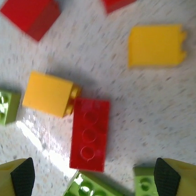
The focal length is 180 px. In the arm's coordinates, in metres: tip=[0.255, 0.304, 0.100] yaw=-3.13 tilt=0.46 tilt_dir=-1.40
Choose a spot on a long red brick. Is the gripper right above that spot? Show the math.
Long red brick: pixel (90, 133)
Spot straight below the gripper: (100, 139)
Error right in the image ≈ -0.009 m
Error up in the image ≈ 0.006 m
Image right, in the arm's axes = (cos(yaw), sin(yaw)) = (cos(-3.13), sin(-3.13)) = (-1.000, -0.012)
Image up, in the arm's axes = (-sin(yaw), cos(yaw)) = (0.012, -1.000)
Move = error right × image right + error up × image up = -0.009 × (-1.000, -0.012) + 0.006 × (0.012, -1.000) = (0.009, -0.006) m
Goal = tip + move = (0.255, 0.304) + (0.009, -0.006) = (0.264, 0.298) m
Distance to move = √(0.009² + (-0.006)²) = 0.011 m
Lined up (within 0.02 m)? 0.011 < 0.02, so yes
